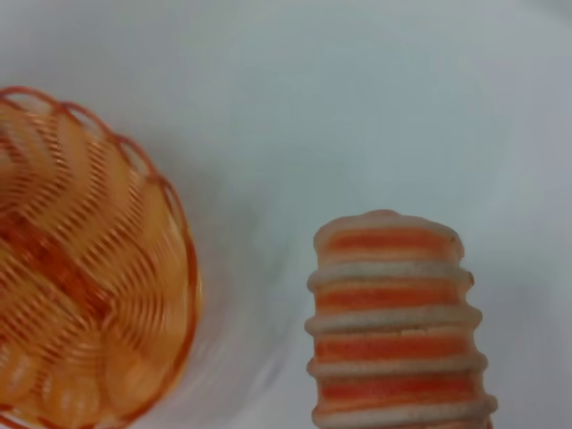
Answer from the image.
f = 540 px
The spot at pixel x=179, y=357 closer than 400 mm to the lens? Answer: yes
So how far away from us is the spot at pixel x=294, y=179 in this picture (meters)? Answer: 0.295 m
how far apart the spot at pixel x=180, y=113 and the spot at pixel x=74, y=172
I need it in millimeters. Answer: 66 mm
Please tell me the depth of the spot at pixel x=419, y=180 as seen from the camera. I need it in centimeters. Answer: 29.3 cm
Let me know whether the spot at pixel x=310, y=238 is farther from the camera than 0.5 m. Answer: no
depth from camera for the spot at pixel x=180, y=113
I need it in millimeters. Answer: 308 mm
